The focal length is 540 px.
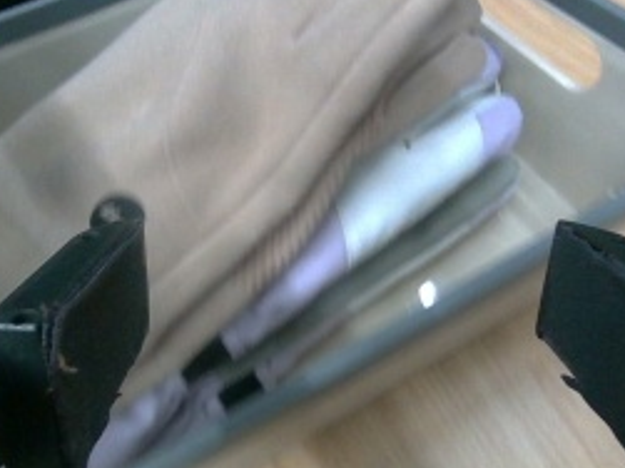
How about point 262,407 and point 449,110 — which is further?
point 449,110

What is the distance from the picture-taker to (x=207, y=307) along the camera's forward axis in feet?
0.526

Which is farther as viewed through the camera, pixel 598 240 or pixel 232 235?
pixel 232 235

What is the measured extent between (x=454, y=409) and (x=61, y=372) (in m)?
0.174

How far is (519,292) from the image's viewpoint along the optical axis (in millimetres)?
170

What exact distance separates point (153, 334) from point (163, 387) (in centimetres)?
1.8

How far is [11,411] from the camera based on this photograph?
0.204 feet

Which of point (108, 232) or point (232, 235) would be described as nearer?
point (108, 232)

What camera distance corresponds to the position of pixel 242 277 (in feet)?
0.534

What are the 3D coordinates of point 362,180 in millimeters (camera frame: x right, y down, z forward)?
(17, -18, 184)

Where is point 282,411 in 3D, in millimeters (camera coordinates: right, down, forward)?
(-7, 41, 125)

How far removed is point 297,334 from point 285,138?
2.96 inches

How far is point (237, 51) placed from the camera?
164 millimetres

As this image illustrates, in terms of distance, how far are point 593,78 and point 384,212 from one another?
0.105 metres

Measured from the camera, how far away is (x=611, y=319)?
7.9 centimetres

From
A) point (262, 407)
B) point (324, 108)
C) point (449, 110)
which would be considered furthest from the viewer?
point (449, 110)

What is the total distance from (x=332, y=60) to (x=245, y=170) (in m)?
0.041

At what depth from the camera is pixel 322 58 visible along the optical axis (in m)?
0.159

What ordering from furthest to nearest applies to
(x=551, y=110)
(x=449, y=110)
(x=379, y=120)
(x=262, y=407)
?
(x=551, y=110) > (x=449, y=110) > (x=379, y=120) > (x=262, y=407)

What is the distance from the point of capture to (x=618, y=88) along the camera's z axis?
0.665ft

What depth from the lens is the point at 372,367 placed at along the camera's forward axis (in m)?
0.137

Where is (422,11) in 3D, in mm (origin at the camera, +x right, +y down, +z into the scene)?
(31, -64, 157)

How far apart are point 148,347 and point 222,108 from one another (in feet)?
0.243
